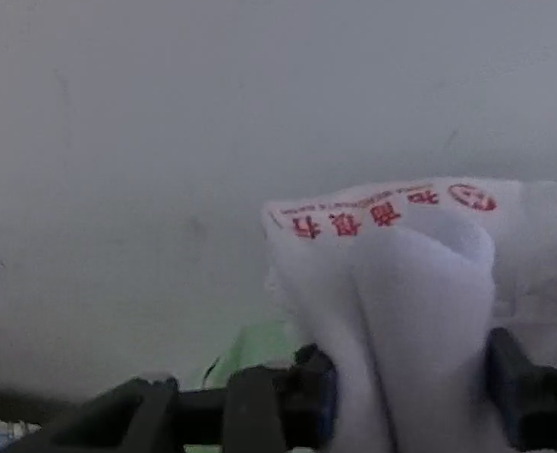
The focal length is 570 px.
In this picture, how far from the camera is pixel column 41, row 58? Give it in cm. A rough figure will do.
Approximately 24 centimetres
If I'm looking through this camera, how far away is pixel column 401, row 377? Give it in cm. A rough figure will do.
Approximately 12 centimetres
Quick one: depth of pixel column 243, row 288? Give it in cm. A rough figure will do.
Approximately 34 centimetres
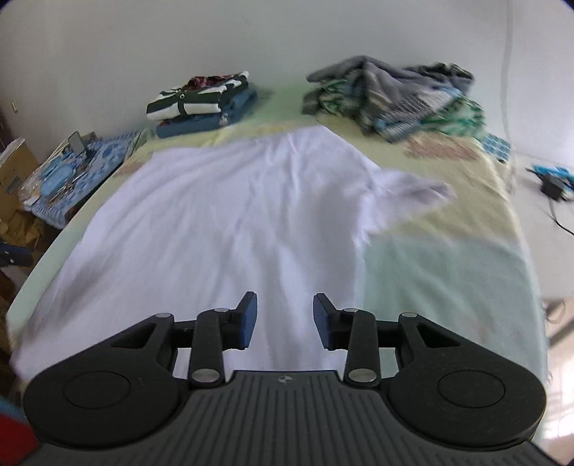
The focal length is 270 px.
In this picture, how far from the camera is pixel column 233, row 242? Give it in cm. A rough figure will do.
Approximately 28 centimetres
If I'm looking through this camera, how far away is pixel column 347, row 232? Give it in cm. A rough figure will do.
Approximately 27 centimetres
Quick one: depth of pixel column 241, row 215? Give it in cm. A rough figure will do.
Approximately 31 centimetres
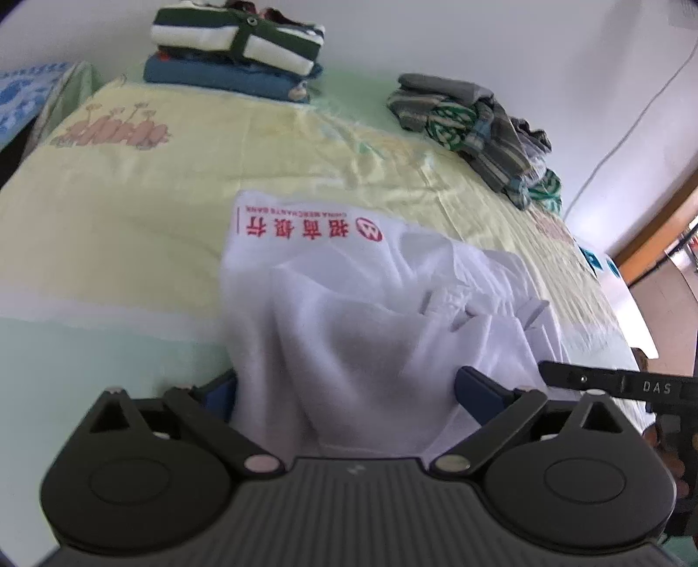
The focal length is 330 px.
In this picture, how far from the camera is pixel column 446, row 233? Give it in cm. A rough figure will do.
Approximately 31 centimetres
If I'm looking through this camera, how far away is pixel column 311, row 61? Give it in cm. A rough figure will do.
Approximately 32 centimetres
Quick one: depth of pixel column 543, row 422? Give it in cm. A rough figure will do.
Approximately 8 centimetres
